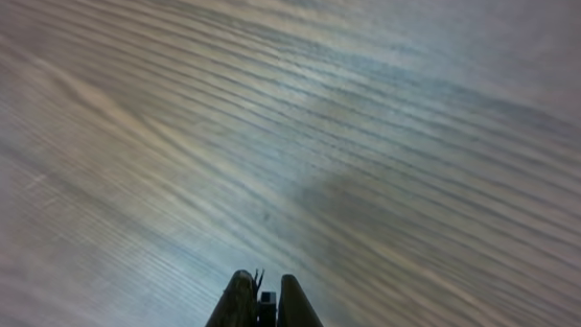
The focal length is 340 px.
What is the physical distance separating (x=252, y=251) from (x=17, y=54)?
232mm

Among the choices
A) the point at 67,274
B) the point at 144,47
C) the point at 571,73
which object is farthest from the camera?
the point at 67,274

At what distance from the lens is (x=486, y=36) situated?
208mm

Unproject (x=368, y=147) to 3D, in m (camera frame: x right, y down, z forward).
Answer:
(0.050, -0.010, 0.222)

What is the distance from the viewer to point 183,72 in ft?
0.762

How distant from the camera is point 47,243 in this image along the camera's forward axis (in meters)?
0.260

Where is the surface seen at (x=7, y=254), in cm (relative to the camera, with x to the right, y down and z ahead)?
(-23.3, 7.5, 26.5)

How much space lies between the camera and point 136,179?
0.245 metres

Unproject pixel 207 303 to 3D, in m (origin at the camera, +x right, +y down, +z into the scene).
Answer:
(-0.062, 0.104, 0.247)

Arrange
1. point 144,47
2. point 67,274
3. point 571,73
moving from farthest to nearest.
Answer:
point 67,274, point 144,47, point 571,73

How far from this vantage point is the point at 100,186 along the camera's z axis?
0.249 metres

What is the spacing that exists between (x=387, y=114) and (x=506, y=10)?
0.293 feet

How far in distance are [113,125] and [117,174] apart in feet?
0.119

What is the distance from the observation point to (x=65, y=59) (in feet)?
0.794

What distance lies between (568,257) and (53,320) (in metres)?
0.376

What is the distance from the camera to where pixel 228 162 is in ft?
0.770

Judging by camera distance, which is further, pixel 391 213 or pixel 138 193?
pixel 138 193

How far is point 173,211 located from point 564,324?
26.7cm

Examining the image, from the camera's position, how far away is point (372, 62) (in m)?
0.217

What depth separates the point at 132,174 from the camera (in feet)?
0.802

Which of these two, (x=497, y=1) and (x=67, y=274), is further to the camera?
(x=67, y=274)

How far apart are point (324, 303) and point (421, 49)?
179mm
